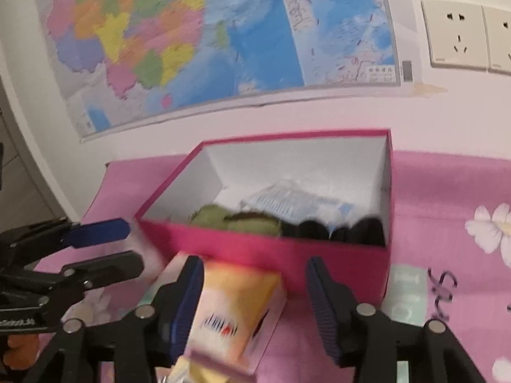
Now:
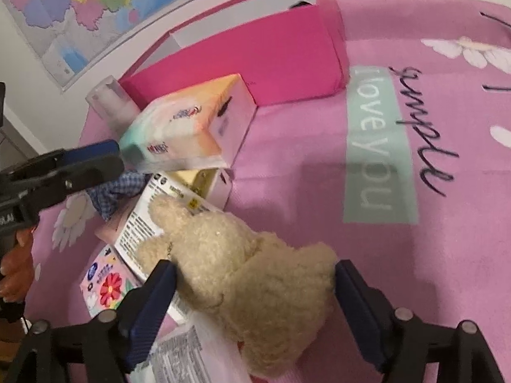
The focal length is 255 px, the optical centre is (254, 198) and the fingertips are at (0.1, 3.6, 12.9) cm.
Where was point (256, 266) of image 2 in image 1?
out of view
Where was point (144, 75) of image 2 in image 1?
[172, 230]
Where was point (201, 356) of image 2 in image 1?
out of view
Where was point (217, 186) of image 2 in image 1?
out of view
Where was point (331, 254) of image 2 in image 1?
out of view
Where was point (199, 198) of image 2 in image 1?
out of view
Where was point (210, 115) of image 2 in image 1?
[246, 340]
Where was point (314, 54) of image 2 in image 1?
[365, 283]
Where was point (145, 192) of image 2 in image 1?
out of view
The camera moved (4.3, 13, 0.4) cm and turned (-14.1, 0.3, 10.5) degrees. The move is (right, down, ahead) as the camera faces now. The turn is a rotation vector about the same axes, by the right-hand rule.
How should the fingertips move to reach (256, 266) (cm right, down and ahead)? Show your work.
Match in image 1: out of view, so can't triangulate
Depth ≈ 10.2 cm
Right of the camera = (x - centre x) × depth / focal length = (256 - 254) × 10.2 / 255 = 0.1 cm
Down from the camera = (y - centre y) × depth / focal length = (266 - 198) × 10.2 / 255 = 2.7 cm
From the fingertips = (right, down, depth) - fingertips = (0.1, 2.7, 10.2) - (0.1, 3.6, 12.9) = (0.0, -0.9, -2.7) cm
Would the fingertips close on that exact spot? maybe
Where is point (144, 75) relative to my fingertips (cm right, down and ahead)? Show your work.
Match in image 1: (172, 230)
Lens distortion: too large to triangulate
Depth ≈ 25.4 cm
Right of the camera ≈ -12.9 cm
Down from the camera ≈ -14.5 cm
From the fingertips = (right, down, depth) - fingertips = (-12.9, -14.5, 25.4) - (0.1, 3.6, 12.9) = (-13.0, -18.1, 12.5) cm
Would the fingertips close on that exact spot? no
